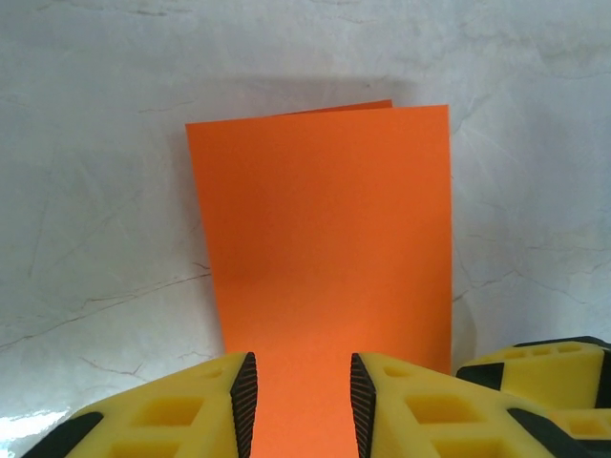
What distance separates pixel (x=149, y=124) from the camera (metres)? 0.111 m
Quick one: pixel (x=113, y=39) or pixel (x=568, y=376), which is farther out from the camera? Pixel (x=568, y=376)
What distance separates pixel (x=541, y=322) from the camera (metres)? 0.228 m
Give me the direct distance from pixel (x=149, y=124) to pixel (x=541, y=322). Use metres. 0.242 m
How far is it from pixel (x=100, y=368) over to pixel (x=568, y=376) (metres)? 0.189 m
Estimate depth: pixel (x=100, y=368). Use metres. 0.111 m
